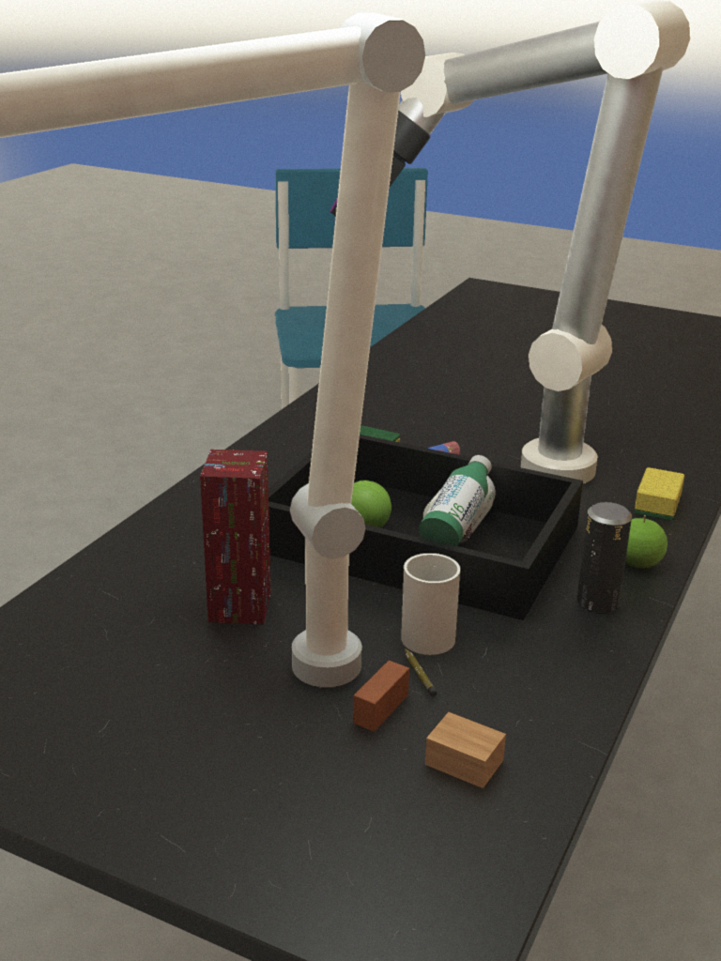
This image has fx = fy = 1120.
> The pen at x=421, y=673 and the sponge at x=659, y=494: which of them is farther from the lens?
the sponge
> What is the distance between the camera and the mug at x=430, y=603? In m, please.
1.28 m
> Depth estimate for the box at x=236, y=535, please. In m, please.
1.31 m
